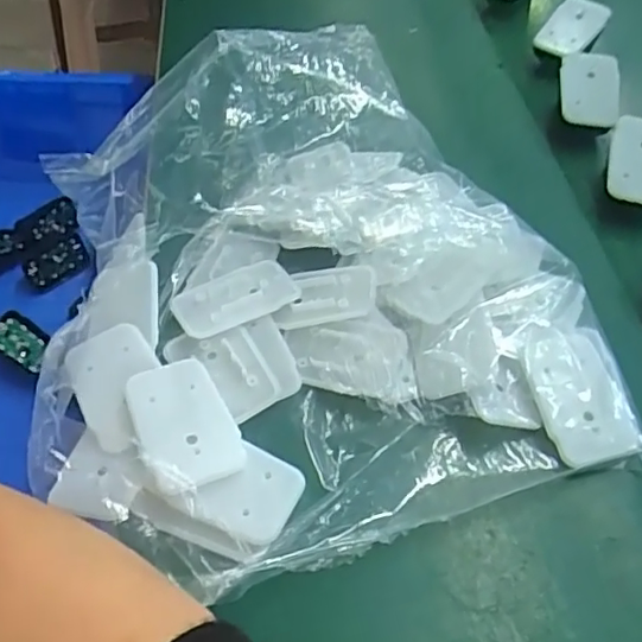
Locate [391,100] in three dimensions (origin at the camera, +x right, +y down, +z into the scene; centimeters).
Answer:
(4.3, -13.7, 42.6)

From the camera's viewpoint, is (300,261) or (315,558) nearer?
(315,558)

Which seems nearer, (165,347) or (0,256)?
(165,347)

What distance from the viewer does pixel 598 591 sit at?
0.30 metres

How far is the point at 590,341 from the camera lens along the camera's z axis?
36.4 cm

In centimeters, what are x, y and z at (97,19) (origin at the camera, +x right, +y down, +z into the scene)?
(-46.9, -63.3, 144.8)

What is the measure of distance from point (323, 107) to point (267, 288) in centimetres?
11.3

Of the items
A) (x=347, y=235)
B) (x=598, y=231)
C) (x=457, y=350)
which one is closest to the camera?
(x=457, y=350)

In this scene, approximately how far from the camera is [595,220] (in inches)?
18.22

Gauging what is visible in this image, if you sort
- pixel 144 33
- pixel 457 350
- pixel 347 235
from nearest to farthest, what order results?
pixel 457 350
pixel 347 235
pixel 144 33

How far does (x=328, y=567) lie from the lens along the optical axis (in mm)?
291

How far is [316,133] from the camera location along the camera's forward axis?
40.7 cm

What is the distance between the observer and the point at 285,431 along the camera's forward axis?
343 millimetres

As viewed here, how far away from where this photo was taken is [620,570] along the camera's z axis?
1.003 feet

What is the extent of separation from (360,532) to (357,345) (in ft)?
0.33

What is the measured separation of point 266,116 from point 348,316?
132 millimetres

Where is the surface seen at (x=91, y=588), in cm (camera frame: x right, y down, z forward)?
(-8.1, 9.5, 24.3)

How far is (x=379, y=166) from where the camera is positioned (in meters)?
0.43

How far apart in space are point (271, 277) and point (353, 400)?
0.298 ft

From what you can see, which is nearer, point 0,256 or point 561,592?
point 561,592

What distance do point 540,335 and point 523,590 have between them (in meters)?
0.12

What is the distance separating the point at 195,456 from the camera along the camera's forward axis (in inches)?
12.67

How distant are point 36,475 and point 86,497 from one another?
0.090 ft
